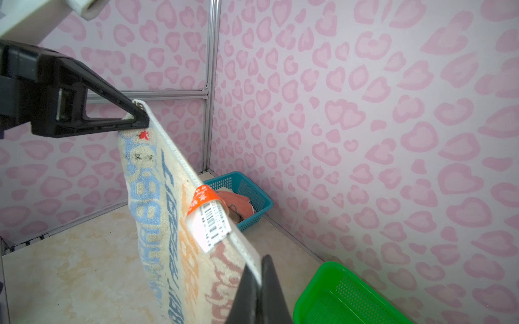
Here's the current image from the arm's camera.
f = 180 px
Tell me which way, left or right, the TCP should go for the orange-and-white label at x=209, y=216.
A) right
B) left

B)

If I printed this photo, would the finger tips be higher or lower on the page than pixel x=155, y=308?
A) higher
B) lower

A)

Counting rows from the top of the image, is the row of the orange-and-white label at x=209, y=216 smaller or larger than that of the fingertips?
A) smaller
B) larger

A)

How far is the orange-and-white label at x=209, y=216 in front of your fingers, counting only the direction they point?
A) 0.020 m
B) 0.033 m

A)

